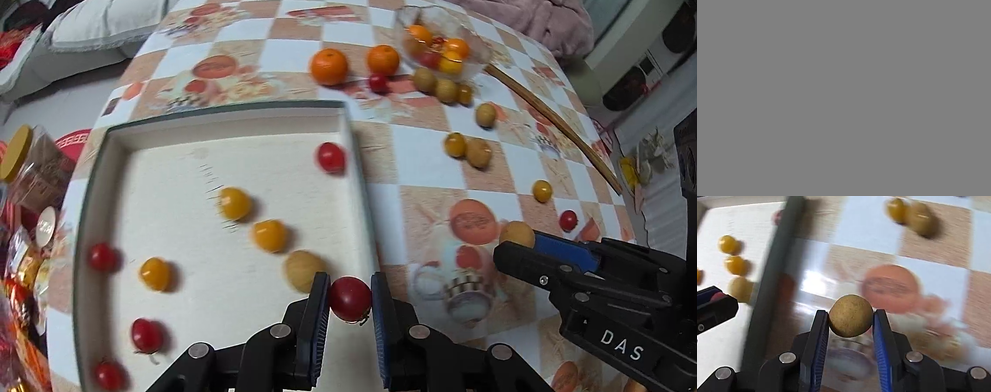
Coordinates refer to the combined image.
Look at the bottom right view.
distance camera to the tan longan near [850, 316]:
11.1 cm
the tan longan near [850, 316] breadth:
2.4 cm
